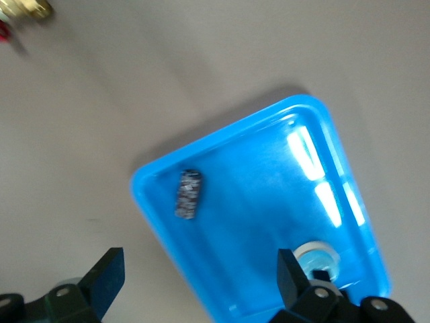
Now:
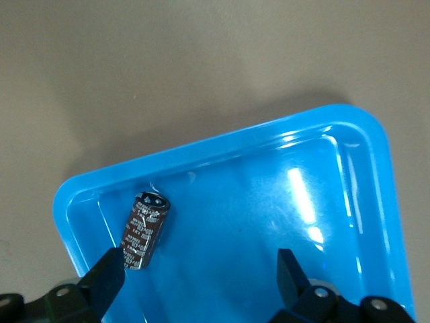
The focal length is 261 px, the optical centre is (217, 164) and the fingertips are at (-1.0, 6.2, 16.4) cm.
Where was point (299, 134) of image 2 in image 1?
[275, 117]
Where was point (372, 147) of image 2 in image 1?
[320, 119]
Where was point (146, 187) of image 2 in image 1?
[185, 166]
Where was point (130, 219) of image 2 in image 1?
[179, 187]
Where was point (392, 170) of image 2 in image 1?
[335, 131]
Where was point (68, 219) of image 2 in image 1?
[142, 195]
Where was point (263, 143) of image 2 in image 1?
[253, 127]
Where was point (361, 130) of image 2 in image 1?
[311, 109]
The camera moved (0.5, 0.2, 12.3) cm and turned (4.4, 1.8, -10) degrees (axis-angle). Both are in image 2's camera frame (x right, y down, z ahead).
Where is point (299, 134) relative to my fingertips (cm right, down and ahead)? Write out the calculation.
Same point in image 1: (275, 117)
Lens distortion: small
Corrected for the turn = (275, 117) rotated by (-4.4, -1.8, 10) degrees = (271, 147)
Disparity in x = 271 - 299 = -28 px
Pixels from centre = 271 - 217 = 54 px
Depth = (focal length * move right - pixels from centre * move ahead) / disparity = (261 * 0.5 - 54 * 12.3) / (-28) = (130.5 - 664.2) / (-28) = -533.7 / (-28) = 19.1 cm
Right of the camera = (x - centre x) * depth / focal length = (299 - 217) * 19.1 / 261 = 6.0 cm
Down from the camera = (y - centre y) * depth / focal length = (134 - 164) * 19.1 / 261 = -2.2 cm
Offset = (right, down, depth) - fingertips = (6.0, -2.2, 19.1) - (-1.0, 6.2, 16.4) = (7.0, -8.4, 2.7) cm
Would the fingertips close on that exact spot? no
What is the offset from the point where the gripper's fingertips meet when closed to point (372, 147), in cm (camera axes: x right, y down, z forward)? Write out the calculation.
Same point in image 1: (320, 119)
Lens distortion: small
Corrected for the turn = (320, 119) rotated by (-4.4, -1.8, 10) degrees = (314, 157)
Disparity in x = 314 - 372 = -58 px
Pixels from centre = 314 - 217 = 97 px
Depth = (focal length * move right - pixels from centre * move ahead) / disparity = (261 * 0.5 - 97 * 12.3) / (-58) = (130.5 - 1193.1) / (-58) = -1062.6 / (-58) = 18.3 cm
Right of the camera = (x - centre x) * depth / focal length = (372 - 217) * 18.3 / 261 = 10.9 cm
Down from the camera = (y - centre y) * depth / focal length = (147 - 164) * 18.3 / 261 = -1.2 cm
Offset = (right, down, depth) - fingertips = (10.9, -1.2, 18.3) - (-1.0, 6.2, 16.4) = (11.9, -7.4, 1.9) cm
Would the fingertips close on that exact spot? no
